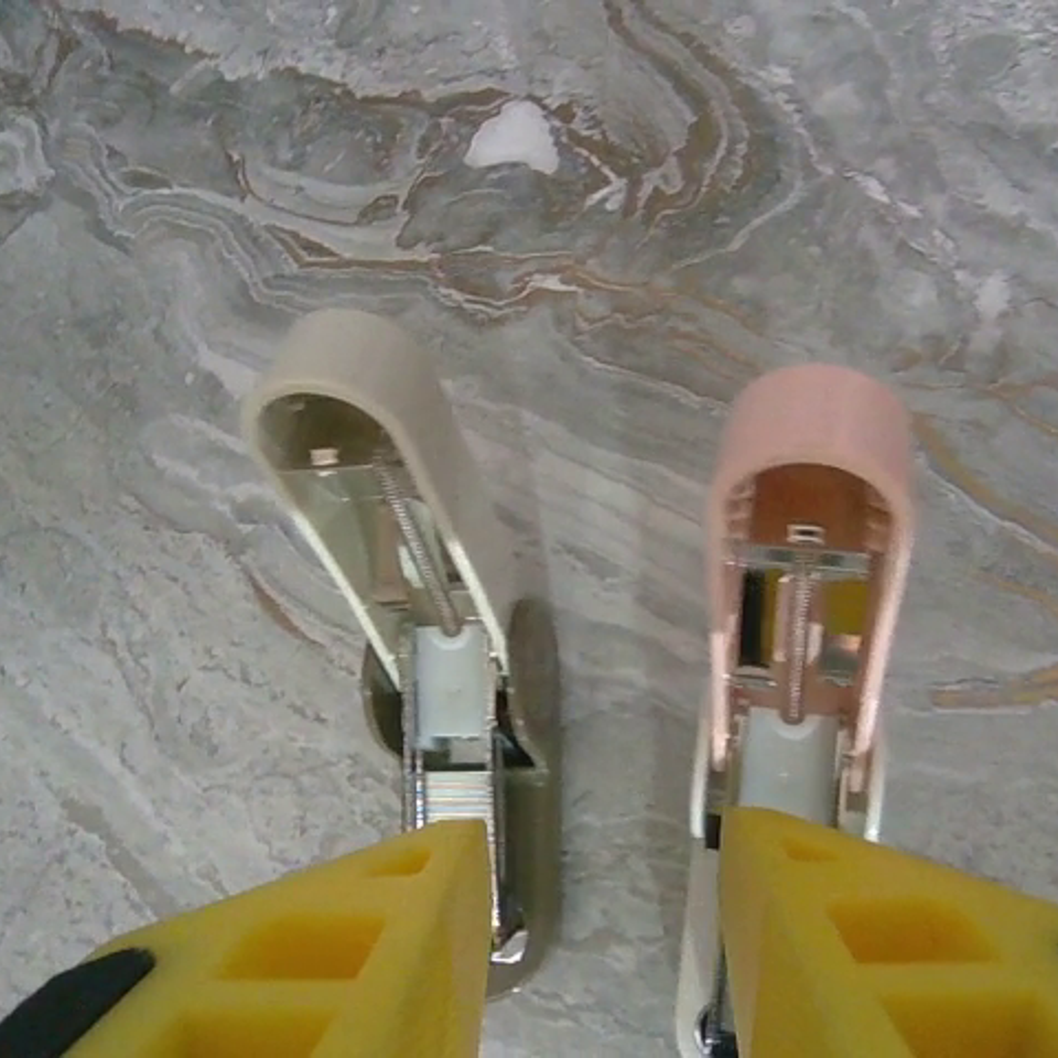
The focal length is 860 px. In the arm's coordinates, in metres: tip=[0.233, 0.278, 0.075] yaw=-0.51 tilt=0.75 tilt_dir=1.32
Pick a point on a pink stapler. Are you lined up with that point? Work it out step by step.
Pink stapler: at (814, 463)
Spot straight below the gripper: (685, 826)
Offset right in the picture ≈ 0.026 m
Offset up in the picture ≈ 0.040 m
Picture right, in the arm's axes = (cos(yaw), sin(yaw)) = (cos(-0.51), sin(-0.51)) = (0.873, -0.488)
Picture up, in the arm's axes = (-sin(yaw), cos(yaw)) = (0.488, 0.873)
Move = offset right × picture right + offset up × picture up = 0.026 × (0.873, -0.488) + 0.040 × (0.488, 0.873) = (0.042, 0.022) m
New position = tip + move = (0.233, 0.278) + (0.042, 0.022) = (0.275, 0.300) m
Length of the move = √(0.042² + 0.022²) = 0.047 m
Lined up (within 0.02 m)? 0.047 ≥ 0.02, so no
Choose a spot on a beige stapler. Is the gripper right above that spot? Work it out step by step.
Beige stapler: at (362, 441)
Spot straight below the gripper: (685, 826)
Offset right in the picture ≈ -0.031 m
Offset up in the picture ≈ 0.051 m
Picture right, in the arm's axes = (cos(yaw), sin(yaw)) = (cos(-0.51), sin(-0.51)) = (0.873, -0.488)
Picture up, in the arm's axes = (-sin(yaw), cos(yaw)) = (0.488, 0.873)
Move = offset right × picture right + offset up × picture up = -0.031 × (0.873, -0.488) + 0.051 × (0.488, 0.873) = (-0.002, 0.060) m
New position = tip + move = (0.233, 0.278) + (-0.002, 0.060) = (0.231, 0.338) m
Length of the move = √((-0.002)² + 0.060²) = 0.060 m
Lined up (within 0.02 m)? 0.060 ≥ 0.02, so no
